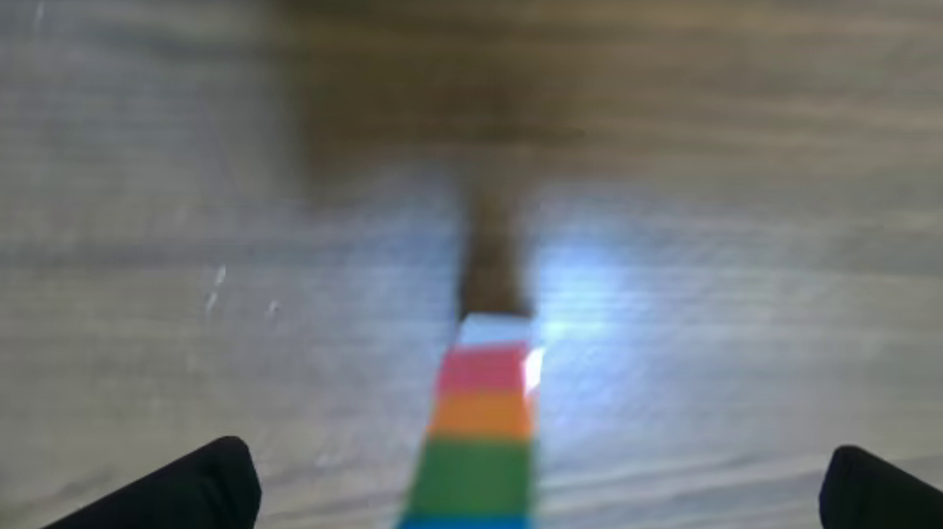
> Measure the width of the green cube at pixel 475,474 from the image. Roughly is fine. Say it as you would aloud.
two centimetres
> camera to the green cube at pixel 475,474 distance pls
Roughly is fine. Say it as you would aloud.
twelve centimetres
